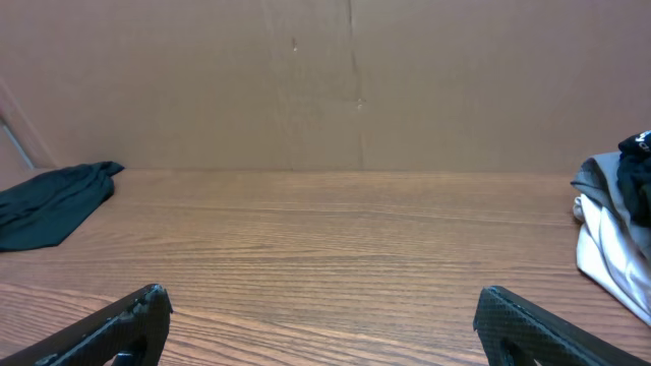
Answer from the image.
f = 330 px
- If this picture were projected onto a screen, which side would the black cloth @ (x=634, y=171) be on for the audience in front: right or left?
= right
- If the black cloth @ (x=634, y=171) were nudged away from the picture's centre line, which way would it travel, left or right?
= right
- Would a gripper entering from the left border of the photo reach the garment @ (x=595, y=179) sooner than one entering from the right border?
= no
